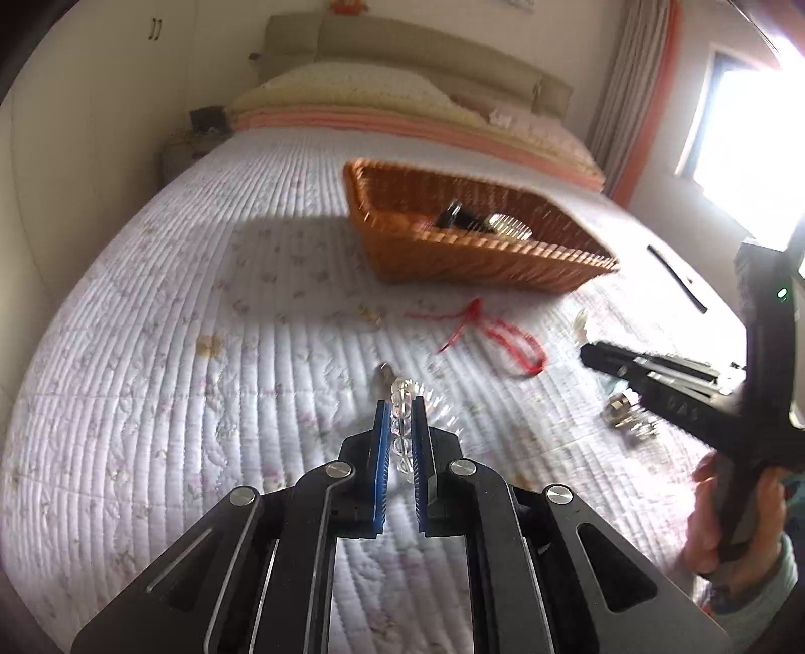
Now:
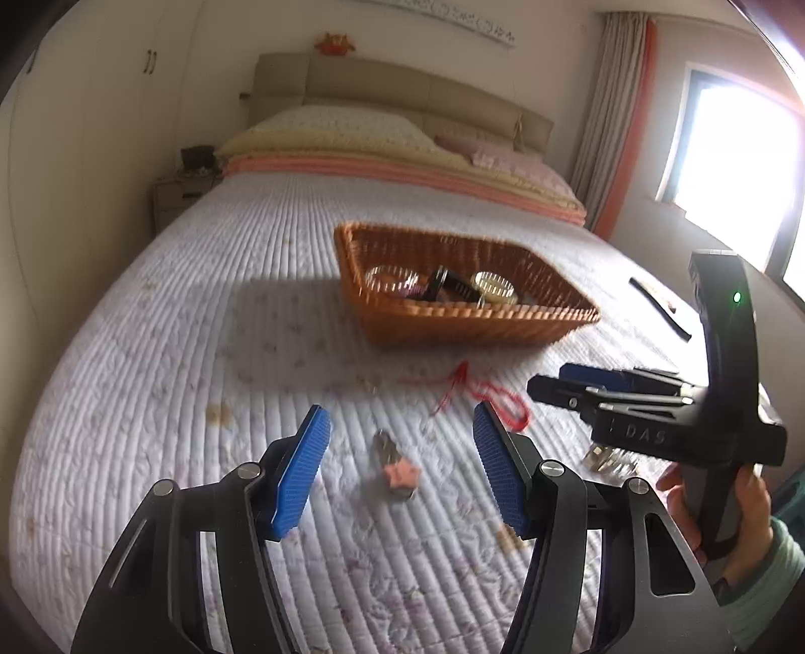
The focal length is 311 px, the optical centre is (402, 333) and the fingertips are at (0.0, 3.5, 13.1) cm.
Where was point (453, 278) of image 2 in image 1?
[466, 216]
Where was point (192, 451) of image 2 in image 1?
[178, 384]
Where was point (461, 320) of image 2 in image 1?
[473, 249]
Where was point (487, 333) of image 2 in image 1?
[501, 272]
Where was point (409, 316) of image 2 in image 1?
[418, 241]
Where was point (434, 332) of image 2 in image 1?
[445, 264]
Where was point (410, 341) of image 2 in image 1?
[419, 274]
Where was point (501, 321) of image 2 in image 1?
[517, 256]
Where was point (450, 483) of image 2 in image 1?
[457, 425]
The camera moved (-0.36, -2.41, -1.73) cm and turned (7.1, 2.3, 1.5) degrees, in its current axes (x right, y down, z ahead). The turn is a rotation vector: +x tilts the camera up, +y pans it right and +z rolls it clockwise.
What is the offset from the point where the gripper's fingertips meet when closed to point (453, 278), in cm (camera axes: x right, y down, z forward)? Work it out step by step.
Same point in image 1: (466, 216)
Lens distortion: too large to triangulate
Depth: about 31.7 cm
Right of the camera = (x - centre x) * depth / focal length = (453 - 402) * 31.7 / 311 = 5.2 cm
Down from the camera = (y - centre y) * depth / focal length = (278 - 333) * 31.7 / 311 = -5.6 cm
From the fingertips = (right, down, depth) - fingertips = (5.2, -5.6, 31.7) - (0.0, 3.5, 13.1) = (5.2, -9.1, 18.6) cm
Would the fingertips close on that exact spot? no
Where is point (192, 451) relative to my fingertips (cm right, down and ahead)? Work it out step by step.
Same point in image 1: (178, 384)
Lens distortion: too large to triangulate
Depth: about 15.5 cm
Right of the camera: about -13.5 cm
Down from the camera: about 7.5 cm
From the fingertips = (right, down, depth) - fingertips = (-13.5, 7.5, 15.5) - (0.0, 3.5, 13.1) = (-13.5, 4.0, 2.4) cm
Would the fingertips close on that exact spot? no
